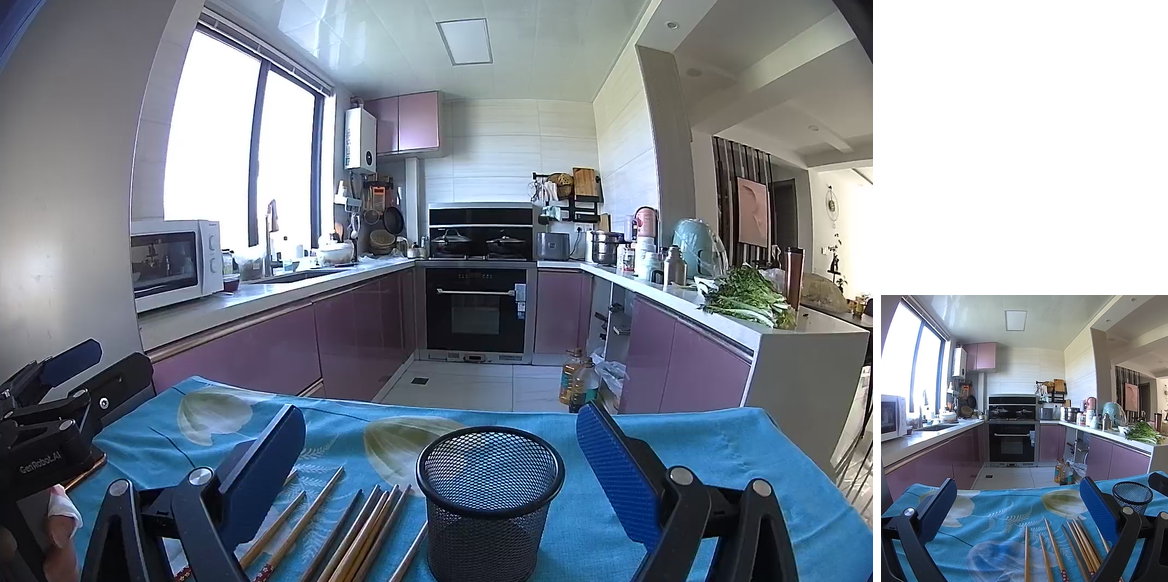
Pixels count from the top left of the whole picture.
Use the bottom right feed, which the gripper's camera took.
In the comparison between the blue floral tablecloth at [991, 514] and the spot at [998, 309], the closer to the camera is the blue floral tablecloth at [991, 514].
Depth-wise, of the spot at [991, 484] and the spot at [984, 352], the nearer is the spot at [991, 484].
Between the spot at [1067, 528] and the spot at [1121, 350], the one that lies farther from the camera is the spot at [1121, 350].
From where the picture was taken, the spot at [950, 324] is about 1.57 m away.
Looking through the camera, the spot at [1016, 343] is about 2.49 m away.
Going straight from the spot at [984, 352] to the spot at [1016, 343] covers 0.61 m.
